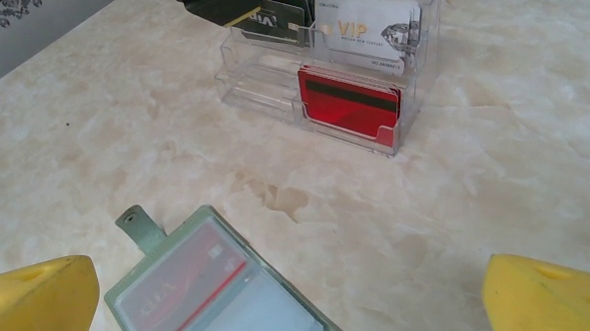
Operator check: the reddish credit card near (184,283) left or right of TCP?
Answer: left
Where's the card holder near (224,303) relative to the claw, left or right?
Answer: left
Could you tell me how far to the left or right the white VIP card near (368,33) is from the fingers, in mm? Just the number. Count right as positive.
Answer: 67
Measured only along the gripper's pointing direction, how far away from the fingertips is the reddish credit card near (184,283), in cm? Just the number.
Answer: 14.2
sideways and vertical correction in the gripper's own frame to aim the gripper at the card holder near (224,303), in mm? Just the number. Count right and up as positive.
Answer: (-45, -157)
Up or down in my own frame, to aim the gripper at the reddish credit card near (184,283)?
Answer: down
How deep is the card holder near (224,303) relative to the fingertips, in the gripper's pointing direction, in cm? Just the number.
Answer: 12.3
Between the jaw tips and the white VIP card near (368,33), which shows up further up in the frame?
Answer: the white VIP card near (368,33)
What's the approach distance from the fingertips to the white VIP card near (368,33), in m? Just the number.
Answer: 0.256
